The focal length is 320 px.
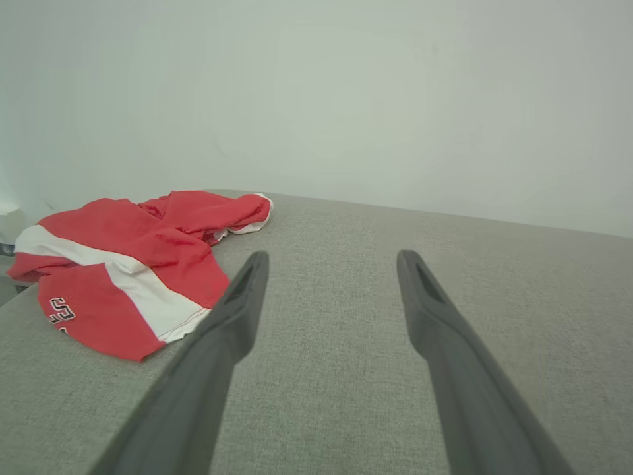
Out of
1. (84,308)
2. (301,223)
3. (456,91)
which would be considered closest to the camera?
(84,308)

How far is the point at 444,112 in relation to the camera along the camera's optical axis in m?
0.584

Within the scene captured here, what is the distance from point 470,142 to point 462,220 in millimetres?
226

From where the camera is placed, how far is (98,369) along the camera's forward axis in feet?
0.715

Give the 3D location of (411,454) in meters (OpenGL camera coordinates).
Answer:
(0.056, -0.128, -0.176)

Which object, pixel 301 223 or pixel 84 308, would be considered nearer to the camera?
pixel 84 308

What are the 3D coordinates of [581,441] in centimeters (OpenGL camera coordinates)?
(16.7, -12.9, -17.9)

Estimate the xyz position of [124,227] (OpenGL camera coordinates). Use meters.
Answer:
(-0.185, 0.009, -0.311)

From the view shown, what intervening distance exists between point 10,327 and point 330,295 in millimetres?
265

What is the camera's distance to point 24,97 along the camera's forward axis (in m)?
0.691

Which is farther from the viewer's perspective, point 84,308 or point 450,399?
point 84,308

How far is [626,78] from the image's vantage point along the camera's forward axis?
0.515 metres

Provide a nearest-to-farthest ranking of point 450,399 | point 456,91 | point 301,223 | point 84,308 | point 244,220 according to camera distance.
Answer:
point 450,399
point 84,308
point 244,220
point 301,223
point 456,91

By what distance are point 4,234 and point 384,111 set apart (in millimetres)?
979

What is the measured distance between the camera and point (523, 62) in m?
0.533

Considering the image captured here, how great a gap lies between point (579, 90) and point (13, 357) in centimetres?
83.2

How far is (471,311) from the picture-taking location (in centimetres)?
26.9

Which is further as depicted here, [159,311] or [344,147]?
[344,147]

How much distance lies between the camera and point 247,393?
0.205 metres

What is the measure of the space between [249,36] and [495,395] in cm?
67.3

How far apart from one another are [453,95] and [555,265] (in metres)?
0.368

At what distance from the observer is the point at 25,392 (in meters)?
0.202

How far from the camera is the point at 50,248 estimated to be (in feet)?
0.941
